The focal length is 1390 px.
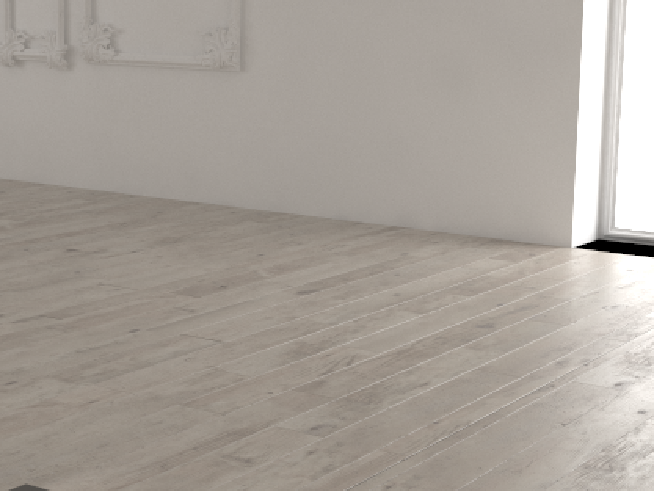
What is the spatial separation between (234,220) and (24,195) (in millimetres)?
1942

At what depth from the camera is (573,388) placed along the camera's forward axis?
18.4 feet

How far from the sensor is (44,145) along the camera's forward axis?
1112 centimetres

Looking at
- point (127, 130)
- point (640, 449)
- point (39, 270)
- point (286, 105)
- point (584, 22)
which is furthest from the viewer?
point (127, 130)

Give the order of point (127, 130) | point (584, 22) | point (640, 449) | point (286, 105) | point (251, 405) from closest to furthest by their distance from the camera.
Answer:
point (640, 449) → point (251, 405) → point (584, 22) → point (286, 105) → point (127, 130)

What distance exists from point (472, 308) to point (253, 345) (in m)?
1.37

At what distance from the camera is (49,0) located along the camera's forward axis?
35.7 feet

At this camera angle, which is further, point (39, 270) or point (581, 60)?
point (581, 60)

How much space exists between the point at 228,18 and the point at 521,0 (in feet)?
7.53

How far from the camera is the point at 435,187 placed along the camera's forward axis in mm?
9245

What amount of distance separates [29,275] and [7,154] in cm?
406

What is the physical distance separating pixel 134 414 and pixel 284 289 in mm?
2336

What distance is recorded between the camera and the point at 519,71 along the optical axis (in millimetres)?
8801

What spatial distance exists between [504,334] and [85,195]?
4.98m

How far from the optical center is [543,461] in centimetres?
469

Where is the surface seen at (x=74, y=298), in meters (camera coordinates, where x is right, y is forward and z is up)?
(-1.28, 6.98, -0.27)

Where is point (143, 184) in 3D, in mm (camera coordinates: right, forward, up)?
(-1413, 10607, 471)

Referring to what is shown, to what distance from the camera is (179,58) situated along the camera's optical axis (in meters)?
10.2

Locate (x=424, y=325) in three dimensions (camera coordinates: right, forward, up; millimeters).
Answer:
(458, 6598, -378)

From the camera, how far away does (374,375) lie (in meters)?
5.70

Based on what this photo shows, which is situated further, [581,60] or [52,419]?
[581,60]

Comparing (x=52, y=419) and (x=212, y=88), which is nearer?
(x=52, y=419)

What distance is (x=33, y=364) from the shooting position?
5.73 m
